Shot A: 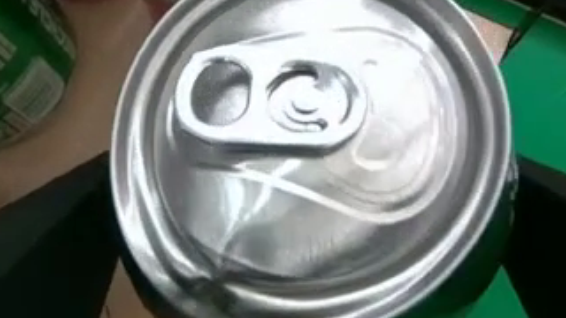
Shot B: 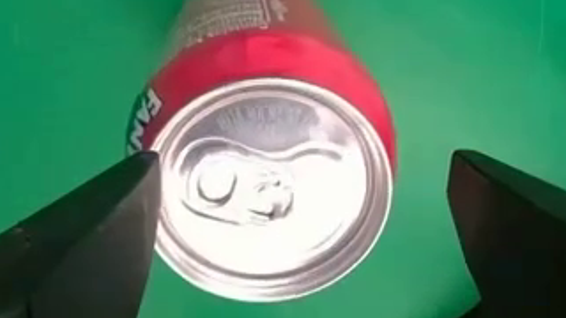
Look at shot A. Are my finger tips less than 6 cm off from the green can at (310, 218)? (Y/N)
Y
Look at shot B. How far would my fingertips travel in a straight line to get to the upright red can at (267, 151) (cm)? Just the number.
1.7
